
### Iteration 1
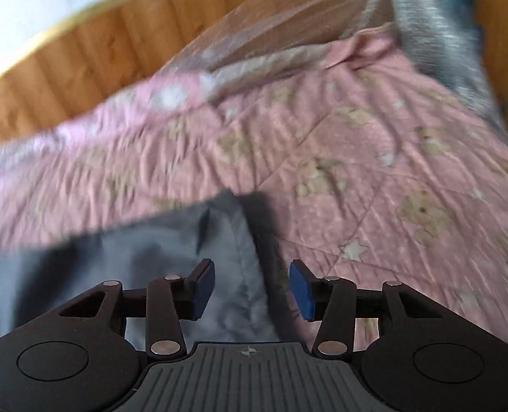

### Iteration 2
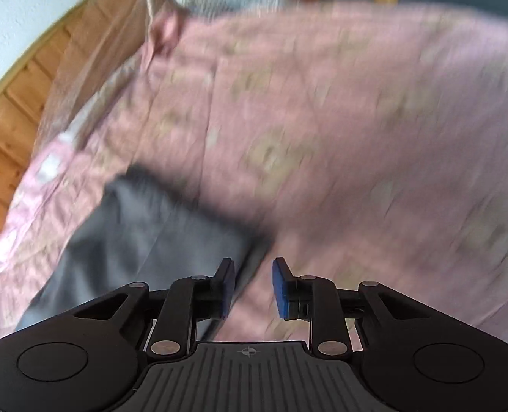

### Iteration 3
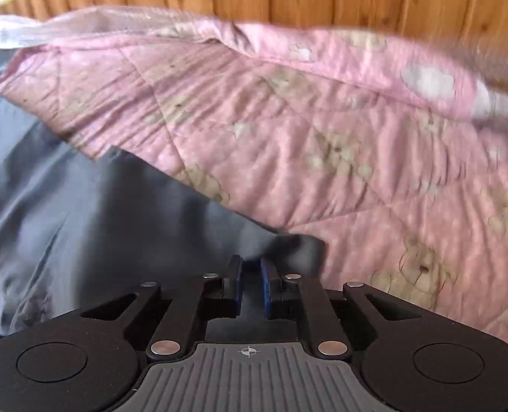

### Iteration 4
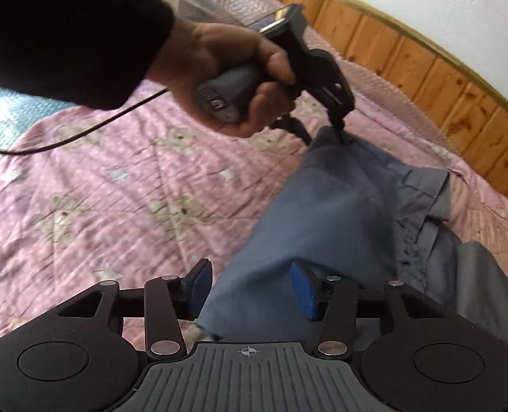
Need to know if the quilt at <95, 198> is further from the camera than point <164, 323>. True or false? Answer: True.
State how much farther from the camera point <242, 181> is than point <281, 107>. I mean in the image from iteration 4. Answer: Point <242, 181> sits 22.3 cm further back.
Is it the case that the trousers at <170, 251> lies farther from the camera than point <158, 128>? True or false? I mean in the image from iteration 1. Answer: False.
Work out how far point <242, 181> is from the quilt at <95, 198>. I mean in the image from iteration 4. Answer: Roughly 25.8 cm in a straight line.
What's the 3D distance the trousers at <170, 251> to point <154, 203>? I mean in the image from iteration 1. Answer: Straight line: 6.7 cm.
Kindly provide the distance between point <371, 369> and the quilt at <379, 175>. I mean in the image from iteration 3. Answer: Approximately 16.8 cm.
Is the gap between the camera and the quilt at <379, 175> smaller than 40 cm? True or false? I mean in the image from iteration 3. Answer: True.
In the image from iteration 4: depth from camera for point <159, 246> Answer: Close to 37.7 cm.
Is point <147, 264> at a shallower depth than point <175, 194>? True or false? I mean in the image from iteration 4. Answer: True.
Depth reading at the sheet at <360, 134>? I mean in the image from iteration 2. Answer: 19.2 cm or so.
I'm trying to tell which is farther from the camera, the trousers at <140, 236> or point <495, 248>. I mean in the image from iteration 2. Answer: The trousers at <140, 236> lies farther out.
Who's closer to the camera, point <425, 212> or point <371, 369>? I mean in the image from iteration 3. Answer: Point <371, 369>, it seems.
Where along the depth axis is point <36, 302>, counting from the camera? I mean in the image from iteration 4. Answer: Roughly 26.1 cm.
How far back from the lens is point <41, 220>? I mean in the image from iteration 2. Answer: Roughly 36.7 cm from the viewpoint.
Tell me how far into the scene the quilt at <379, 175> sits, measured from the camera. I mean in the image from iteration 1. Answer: Estimated at 24.4 cm.
